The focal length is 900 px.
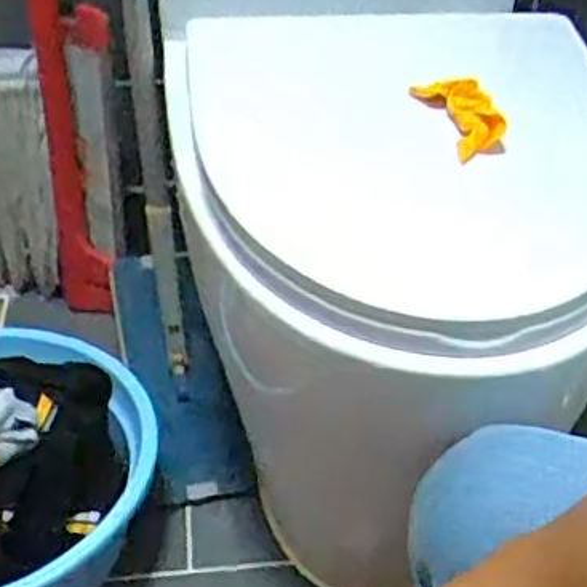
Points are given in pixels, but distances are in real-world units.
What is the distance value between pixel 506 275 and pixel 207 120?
0.56 meters

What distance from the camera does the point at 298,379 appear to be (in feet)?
2.35

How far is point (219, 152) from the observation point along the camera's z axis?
111.2 centimetres

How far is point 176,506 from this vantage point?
1.00m

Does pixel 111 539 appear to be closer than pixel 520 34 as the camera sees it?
Yes

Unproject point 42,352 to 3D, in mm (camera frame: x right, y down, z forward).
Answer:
(-271, 65, 991)

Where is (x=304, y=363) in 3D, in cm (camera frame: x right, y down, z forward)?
(0.9, 5.4, 69.1)

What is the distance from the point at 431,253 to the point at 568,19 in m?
0.41

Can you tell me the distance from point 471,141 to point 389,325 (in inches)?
8.08

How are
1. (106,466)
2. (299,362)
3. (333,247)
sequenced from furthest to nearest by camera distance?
1. (333,247)
2. (106,466)
3. (299,362)

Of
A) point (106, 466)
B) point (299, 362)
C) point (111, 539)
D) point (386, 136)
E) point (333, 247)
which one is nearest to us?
point (299, 362)

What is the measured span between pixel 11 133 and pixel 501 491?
37.34 inches

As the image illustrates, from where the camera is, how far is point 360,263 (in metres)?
1.30

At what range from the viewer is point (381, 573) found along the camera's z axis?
0.88 m

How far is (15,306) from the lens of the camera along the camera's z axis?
1.38m

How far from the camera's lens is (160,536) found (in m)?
0.99

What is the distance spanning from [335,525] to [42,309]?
2.267ft

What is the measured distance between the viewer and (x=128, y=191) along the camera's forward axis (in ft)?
4.17

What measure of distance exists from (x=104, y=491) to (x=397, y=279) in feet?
1.99

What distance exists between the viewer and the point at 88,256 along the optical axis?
130.1 centimetres

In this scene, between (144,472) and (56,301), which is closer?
(144,472)

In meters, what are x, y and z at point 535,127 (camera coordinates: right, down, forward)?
(0.312, -0.214, 1.172)

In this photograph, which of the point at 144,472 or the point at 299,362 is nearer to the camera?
the point at 299,362
